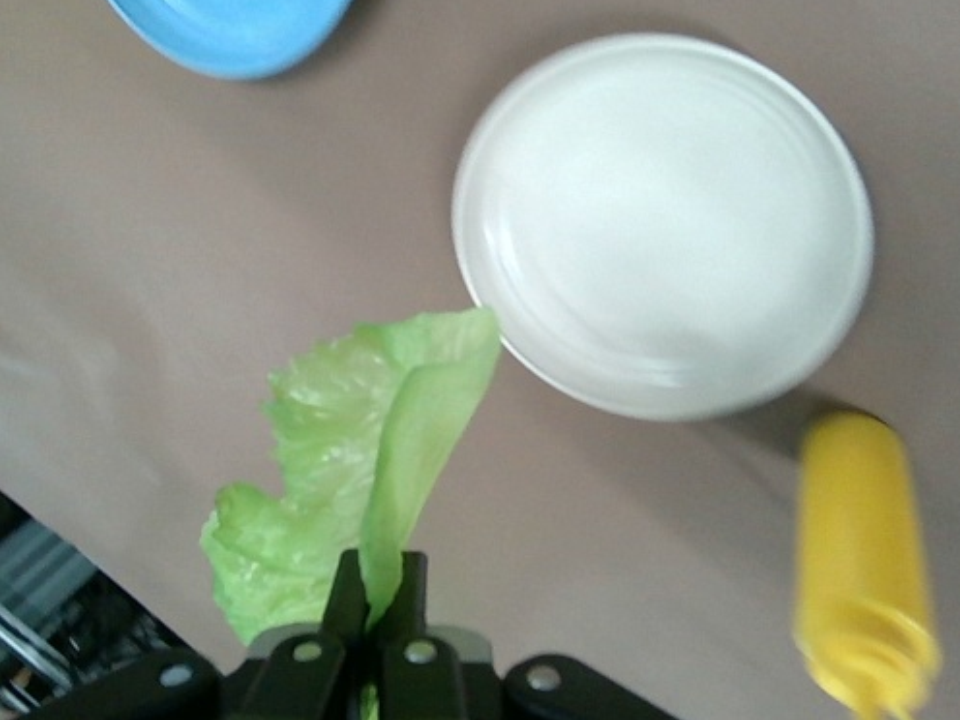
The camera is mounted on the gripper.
Quick check: the cream-white plate at pixel (666, 239) wider than 50 centimetres? Return a boolean.
False

Give me the range from the camera to the blue plate at pixel (231, 22). Answer in centimeters.
The depth is 42.0 centimetres.

camera to the cream-white plate at pixel (666, 239) distance pls
Answer in centimeters.
Approximately 38.7 centimetres.

How far is the blue plate at pixel (231, 22) away from the cream-white plate at pixel (666, 239) (centimeters)?
Around 26.8 centimetres, point to point.

